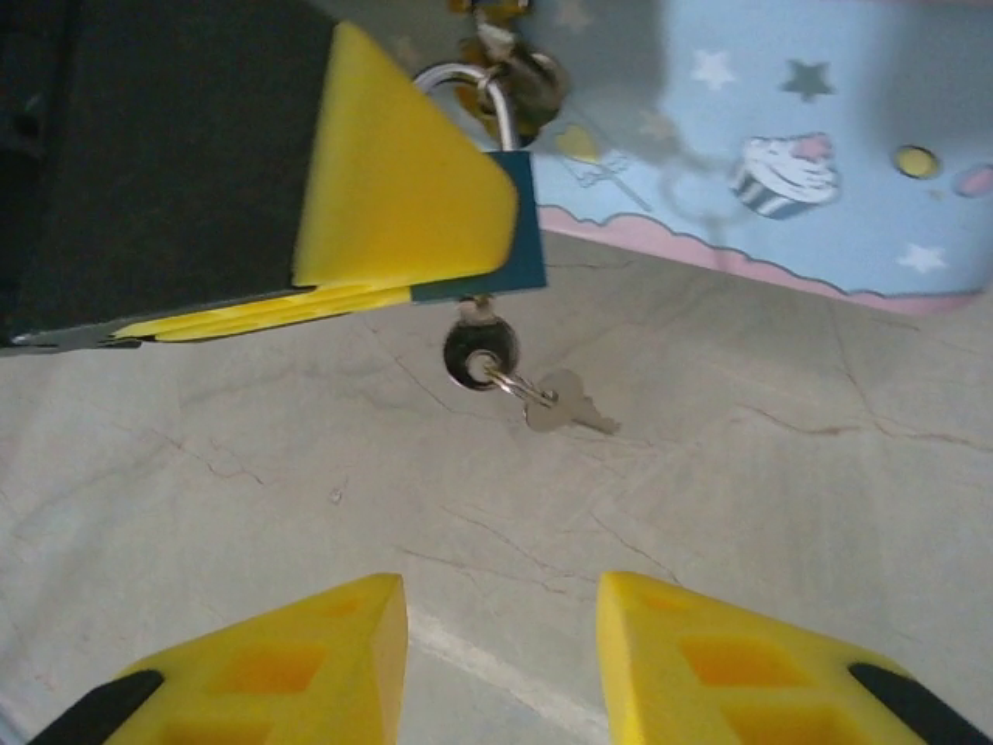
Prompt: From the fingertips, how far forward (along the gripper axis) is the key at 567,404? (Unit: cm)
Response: To be level with the key at 567,404, the gripper must still advance 9.6 centimetres.

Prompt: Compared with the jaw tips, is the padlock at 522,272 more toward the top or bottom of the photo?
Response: The padlock at 522,272 is closer to the top edge than the jaw tips.

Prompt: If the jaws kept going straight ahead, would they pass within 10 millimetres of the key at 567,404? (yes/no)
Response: No.

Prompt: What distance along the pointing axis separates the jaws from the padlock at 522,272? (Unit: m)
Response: Along where the gripper points, the separation between its tips and the padlock at 522,272 is 0.035 metres.

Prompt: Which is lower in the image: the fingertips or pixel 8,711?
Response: In the image, pixel 8,711 appears lower than the fingertips.

